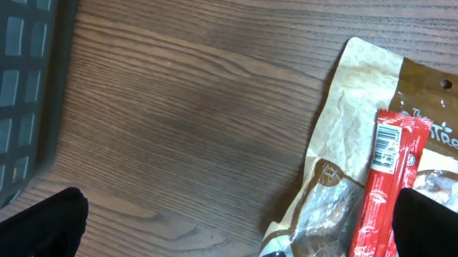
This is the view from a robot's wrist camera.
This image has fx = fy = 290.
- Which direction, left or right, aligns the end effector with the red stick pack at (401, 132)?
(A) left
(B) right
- B
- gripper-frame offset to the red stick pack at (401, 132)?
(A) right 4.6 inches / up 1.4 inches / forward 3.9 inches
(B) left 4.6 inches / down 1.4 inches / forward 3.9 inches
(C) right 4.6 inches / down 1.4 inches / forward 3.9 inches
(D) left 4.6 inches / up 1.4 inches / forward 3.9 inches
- C
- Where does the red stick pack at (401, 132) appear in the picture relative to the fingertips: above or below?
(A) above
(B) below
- A
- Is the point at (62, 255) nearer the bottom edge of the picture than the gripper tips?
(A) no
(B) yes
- B
